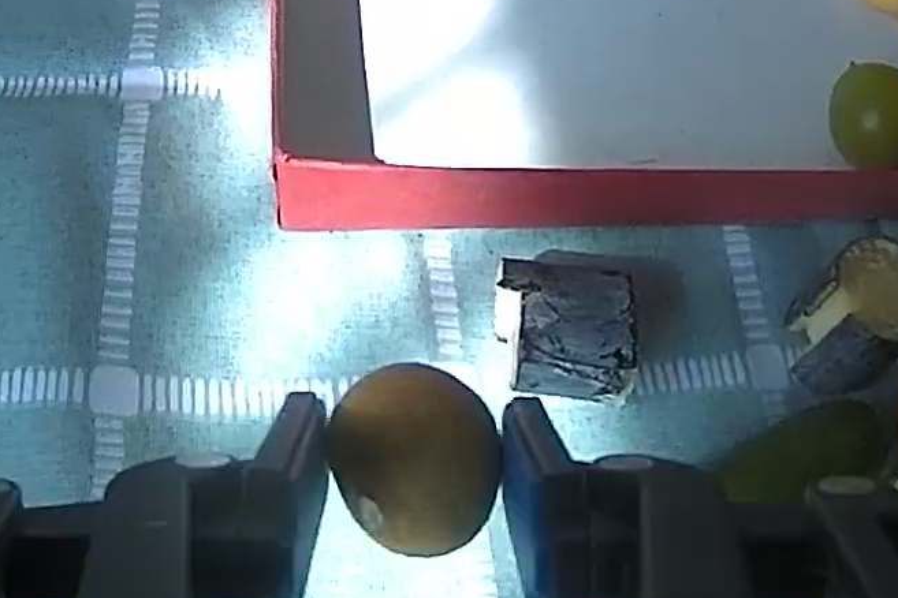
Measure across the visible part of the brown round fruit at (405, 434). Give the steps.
Actual size: about 2.8 cm
Edges: (374, 371), (461, 545)
Apparent size = sqrt((461 - 374)^2 + (545 - 371)^2) = 195 px
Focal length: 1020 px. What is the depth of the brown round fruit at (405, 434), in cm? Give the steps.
Distance from the camera = focal length * actual size / apparent size = 1020 * 2.8 / 195 = 14.6 cm
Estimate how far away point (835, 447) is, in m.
0.24
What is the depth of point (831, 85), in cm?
33.6
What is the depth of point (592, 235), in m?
0.29
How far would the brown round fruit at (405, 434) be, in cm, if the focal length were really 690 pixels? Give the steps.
Distance from the camera = focal length * actual size / apparent size = 690 * 2.8 / 195 = 9.9 cm
